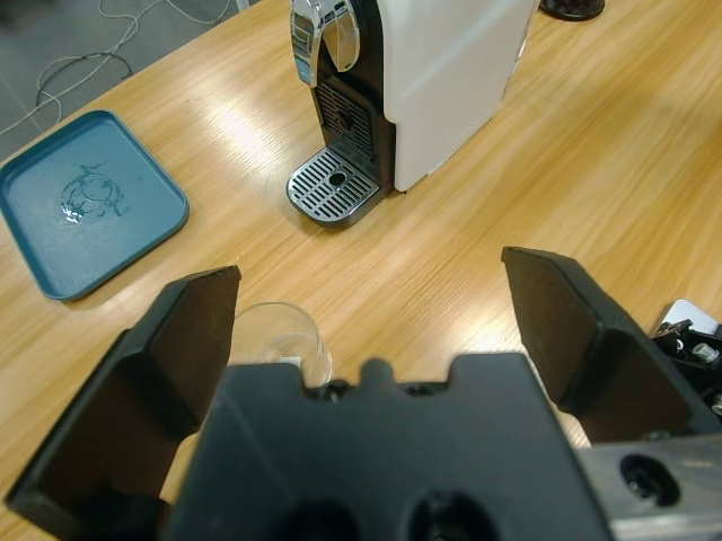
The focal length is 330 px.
- Seen from the camera, does the blue tray seen at (x=88, y=202) have to move closer or farther to get over to the silver lever?
- closer
- In this gripper camera view, is the drip tray seen at (x=327, y=188) narrow enough to fit between fingers that open to 2 inches? Yes or no?
- no
- From the camera's point of view, does the silver lever need to move closer or farther to get to the drip tray seen at (x=327, y=188)?
- farther
- Someone wants to drag the drip tray seen at (x=327, y=188) to the blue tray seen at (x=88, y=202). Do they drag it right or left in the picture?
- left
- Which way must the white coffee machine seen at (x=407, y=76) move to reach the blue tray seen at (x=88, y=202), left or right?
- left
- The silver lever is the target. Which way does the blue tray seen at (x=88, y=202) have to move in the image to reach it, right or left?
- right
- Against the white coffee machine seen at (x=407, y=76), is the blue tray seen at (x=88, y=202) farther from or nearer to the camera? Reply farther or closer.
- farther
- Within the camera frame, is the drip tray seen at (x=327, y=188) situated up or down from the silver lever?
- down
